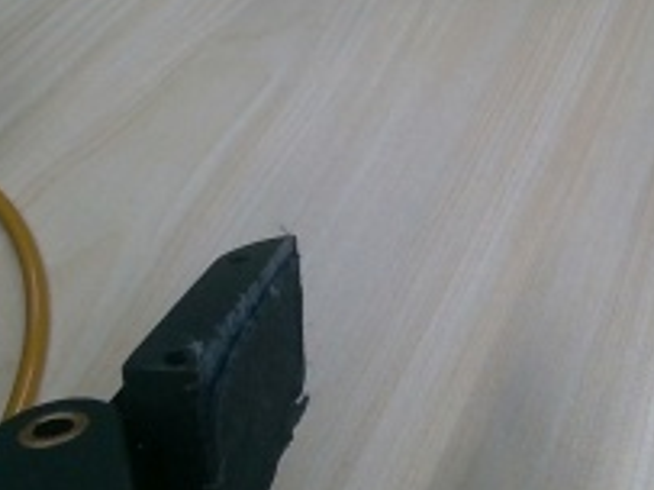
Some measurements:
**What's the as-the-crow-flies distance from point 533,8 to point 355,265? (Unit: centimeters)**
Around 12.3 cm

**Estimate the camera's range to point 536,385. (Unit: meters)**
Around 0.171 m

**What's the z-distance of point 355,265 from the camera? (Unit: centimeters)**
Around 19.5 cm

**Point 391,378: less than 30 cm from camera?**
Yes

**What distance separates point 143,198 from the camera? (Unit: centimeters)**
Around 21.4 cm

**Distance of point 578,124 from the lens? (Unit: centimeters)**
Around 21.5 cm

